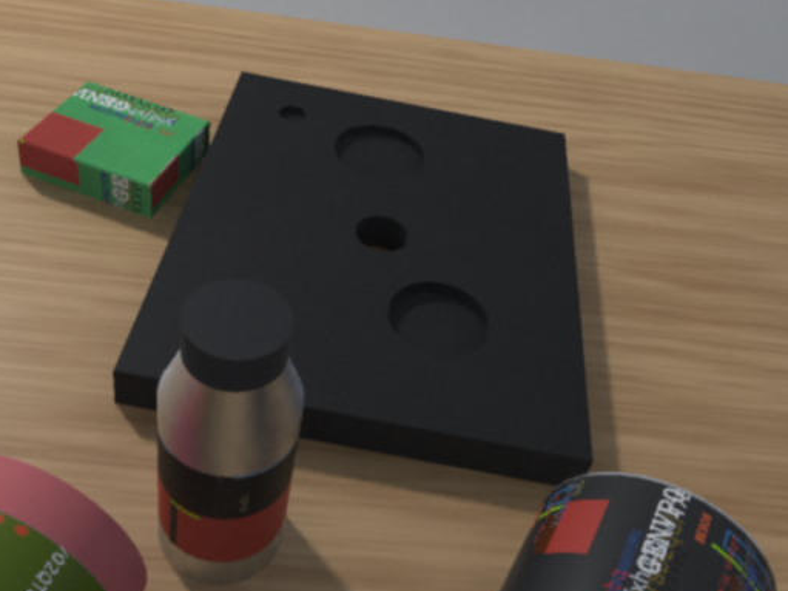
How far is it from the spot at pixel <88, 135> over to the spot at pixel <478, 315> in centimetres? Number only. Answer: 20.3
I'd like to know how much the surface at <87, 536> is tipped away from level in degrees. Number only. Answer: 38
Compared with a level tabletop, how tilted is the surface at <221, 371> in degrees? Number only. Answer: 90
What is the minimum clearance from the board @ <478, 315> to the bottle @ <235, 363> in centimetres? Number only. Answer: 2.2
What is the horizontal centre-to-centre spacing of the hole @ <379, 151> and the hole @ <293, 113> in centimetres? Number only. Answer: 5.2
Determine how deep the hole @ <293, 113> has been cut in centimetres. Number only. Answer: 0.4
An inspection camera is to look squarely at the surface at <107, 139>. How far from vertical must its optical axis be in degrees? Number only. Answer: 0
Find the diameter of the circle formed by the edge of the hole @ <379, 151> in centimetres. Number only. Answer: 4.6
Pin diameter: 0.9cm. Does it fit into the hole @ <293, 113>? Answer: Yes
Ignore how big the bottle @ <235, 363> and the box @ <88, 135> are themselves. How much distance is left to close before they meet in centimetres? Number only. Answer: 14.4
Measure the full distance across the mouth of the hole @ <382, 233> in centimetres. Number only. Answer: 2.5
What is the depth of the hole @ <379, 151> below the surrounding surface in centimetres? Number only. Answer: 0.5
